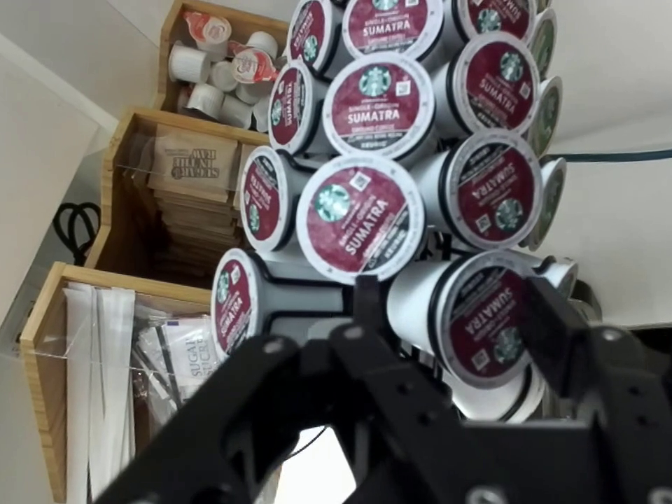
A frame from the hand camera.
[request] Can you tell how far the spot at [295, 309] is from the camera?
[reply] 20.7 centimetres.
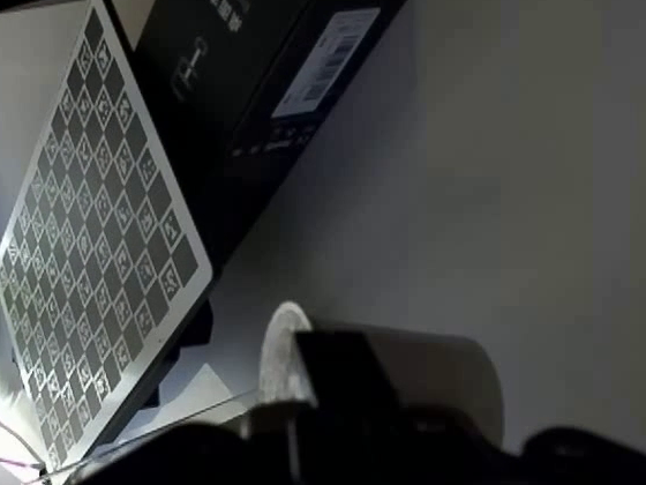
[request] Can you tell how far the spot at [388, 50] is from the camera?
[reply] 43.3 centimetres.
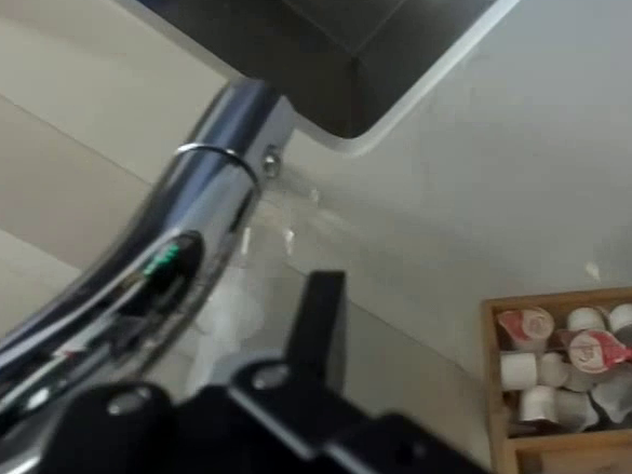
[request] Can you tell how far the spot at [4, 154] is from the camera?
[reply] 49.3 centimetres.
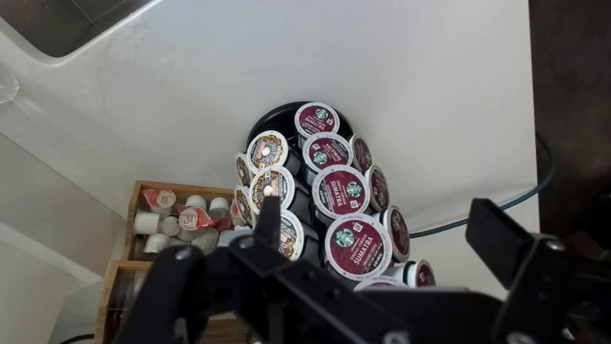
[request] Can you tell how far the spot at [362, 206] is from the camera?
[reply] 29.7 centimetres.
